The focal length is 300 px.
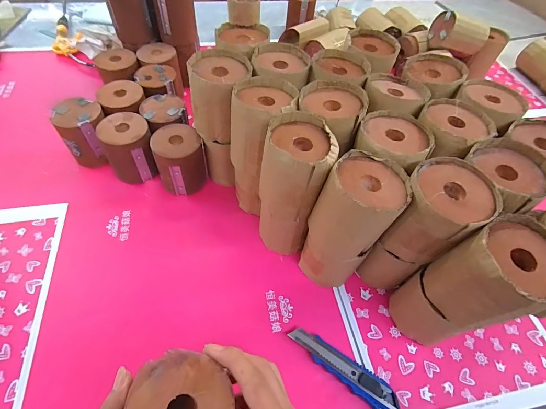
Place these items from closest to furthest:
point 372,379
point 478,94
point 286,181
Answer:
point 286,181
point 372,379
point 478,94

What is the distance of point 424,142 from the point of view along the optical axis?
358mm

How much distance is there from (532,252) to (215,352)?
0.300 metres

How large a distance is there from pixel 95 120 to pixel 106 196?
129mm

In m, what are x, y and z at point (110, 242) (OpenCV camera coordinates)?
(-0.258, 0.060, 0.473)

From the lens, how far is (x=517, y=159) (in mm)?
346

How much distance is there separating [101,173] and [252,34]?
361mm

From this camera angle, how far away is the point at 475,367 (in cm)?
41.0

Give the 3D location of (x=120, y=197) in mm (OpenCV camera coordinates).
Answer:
(-268, -12, 521)

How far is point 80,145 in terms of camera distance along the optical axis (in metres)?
0.519

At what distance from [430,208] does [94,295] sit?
453 millimetres

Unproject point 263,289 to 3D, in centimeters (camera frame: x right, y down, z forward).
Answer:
(-1.5, 12.8, 45.3)

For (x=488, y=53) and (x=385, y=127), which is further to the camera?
(x=488, y=53)

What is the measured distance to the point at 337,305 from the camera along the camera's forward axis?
17.63 inches

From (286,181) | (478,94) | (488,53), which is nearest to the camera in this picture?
(286,181)

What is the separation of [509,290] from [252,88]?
0.353 m

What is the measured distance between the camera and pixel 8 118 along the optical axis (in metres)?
0.624

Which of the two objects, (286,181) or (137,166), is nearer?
(286,181)

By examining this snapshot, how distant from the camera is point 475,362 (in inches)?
16.27

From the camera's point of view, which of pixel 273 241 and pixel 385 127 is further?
pixel 273 241

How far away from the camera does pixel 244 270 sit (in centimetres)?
46.9

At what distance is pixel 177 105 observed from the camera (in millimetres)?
532

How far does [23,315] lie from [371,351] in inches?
18.79
